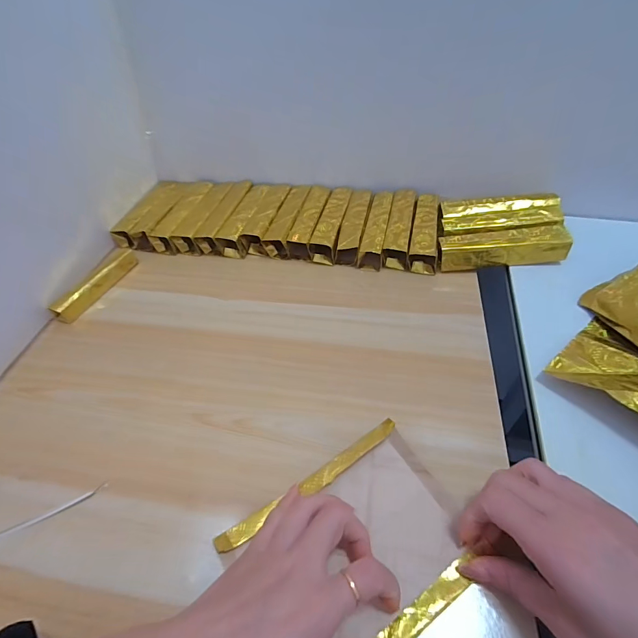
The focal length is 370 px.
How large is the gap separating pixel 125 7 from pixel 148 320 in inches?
13.94

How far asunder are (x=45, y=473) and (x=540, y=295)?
48.4cm

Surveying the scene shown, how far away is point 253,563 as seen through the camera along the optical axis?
0.694ft

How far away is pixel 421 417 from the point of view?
1.047ft

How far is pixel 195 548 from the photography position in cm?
24.4

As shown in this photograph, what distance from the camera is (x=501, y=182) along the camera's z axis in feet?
2.953

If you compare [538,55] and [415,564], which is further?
[538,55]

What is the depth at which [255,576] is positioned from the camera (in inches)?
7.94

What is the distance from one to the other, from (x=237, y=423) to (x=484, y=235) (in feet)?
1.083

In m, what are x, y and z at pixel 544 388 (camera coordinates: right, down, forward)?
(0.184, 0.057, 0.300)

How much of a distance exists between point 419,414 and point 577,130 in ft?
2.499

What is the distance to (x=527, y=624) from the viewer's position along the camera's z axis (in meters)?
0.214

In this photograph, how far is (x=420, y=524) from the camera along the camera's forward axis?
0.823 ft

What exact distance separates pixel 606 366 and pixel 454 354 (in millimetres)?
119

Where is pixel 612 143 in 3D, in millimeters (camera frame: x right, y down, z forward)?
(557, -333, 697)

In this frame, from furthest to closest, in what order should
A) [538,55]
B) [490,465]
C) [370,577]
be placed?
[538,55]
[490,465]
[370,577]

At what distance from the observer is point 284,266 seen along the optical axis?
1.475 ft

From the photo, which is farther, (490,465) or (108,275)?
(108,275)

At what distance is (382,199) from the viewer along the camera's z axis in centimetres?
48.6

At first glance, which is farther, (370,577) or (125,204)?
(125,204)

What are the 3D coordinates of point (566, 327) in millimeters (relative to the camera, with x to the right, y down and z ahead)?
(235, 8, 348)

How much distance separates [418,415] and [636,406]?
154 millimetres

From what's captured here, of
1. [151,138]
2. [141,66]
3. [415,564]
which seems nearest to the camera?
[415,564]
